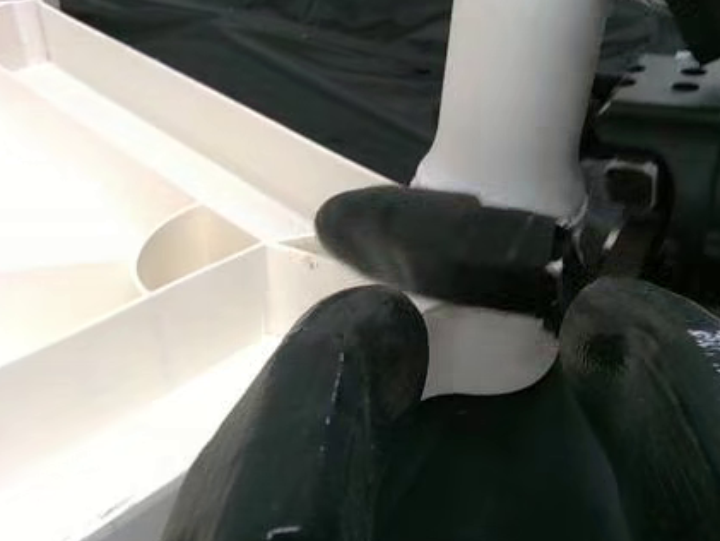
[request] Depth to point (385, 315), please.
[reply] Estimated at 3.6 in.
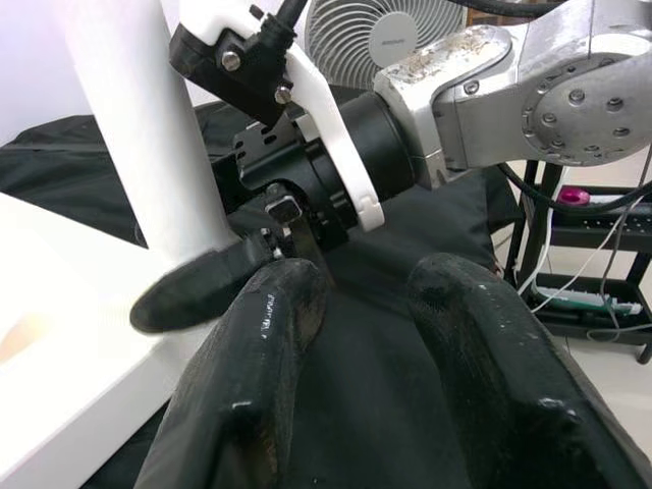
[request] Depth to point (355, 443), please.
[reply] Estimated at 7.8 in.
